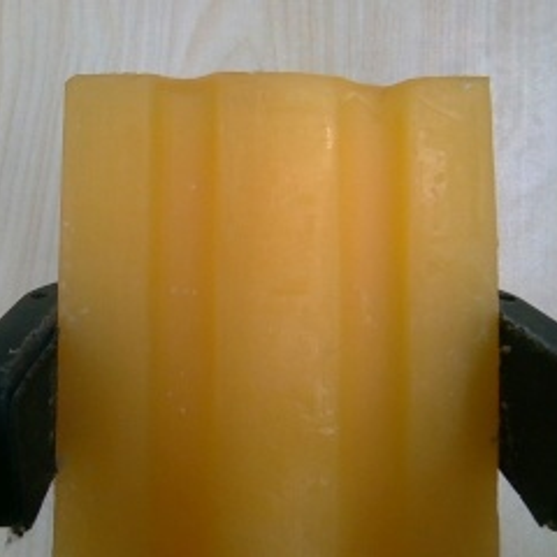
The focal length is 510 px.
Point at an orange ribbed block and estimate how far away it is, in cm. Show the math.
Position in the image: (275, 314)
Opposite edges: (59, 314), (497, 314)
Size in the image = 497 - 59 = 438 px
Real size ~ 6.7 cm
Distance = focal length * real size / size in the image = 510 * 6.7 / 438 = 7.8 cm
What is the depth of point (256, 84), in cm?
7.5
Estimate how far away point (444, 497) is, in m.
0.075
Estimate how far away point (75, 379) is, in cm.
7.7
